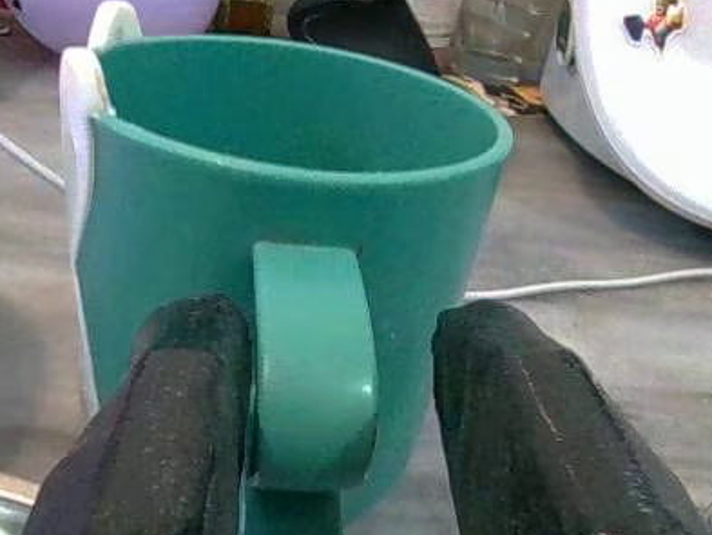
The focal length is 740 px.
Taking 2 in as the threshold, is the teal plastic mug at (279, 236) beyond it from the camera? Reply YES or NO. YES.
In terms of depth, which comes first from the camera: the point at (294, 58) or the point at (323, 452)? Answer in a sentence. The point at (323, 452) is nearer.
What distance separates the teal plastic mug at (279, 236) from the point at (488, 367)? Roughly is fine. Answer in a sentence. My estimate is 2 in.
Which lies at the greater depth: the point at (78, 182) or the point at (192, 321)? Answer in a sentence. The point at (78, 182) is the farther one.
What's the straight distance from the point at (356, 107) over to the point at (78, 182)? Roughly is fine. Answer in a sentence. It comes to 3 in.
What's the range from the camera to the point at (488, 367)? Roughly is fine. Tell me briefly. 3 in or so.
